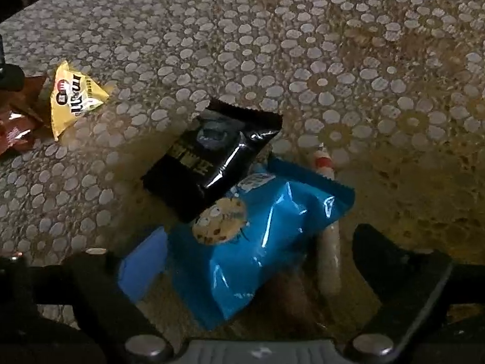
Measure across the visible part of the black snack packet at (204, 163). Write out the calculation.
True size ≈ 7.2 cm
Edges: (167, 206), (254, 109)
Size in pixels = √((254 − 167)² + (206 − 109)²) = 130 px
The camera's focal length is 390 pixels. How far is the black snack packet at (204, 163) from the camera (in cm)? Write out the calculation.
Depth = focal length × true size / size in pixels = 390 × 7.2 / 130 = 21.6 cm
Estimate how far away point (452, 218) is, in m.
0.178
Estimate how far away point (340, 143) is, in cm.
22.0
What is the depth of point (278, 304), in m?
0.171
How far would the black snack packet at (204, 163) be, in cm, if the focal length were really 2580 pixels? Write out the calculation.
Depth = focal length × true size / size in pixels = 2580 × 7.2 / 130 = 142.9 cm
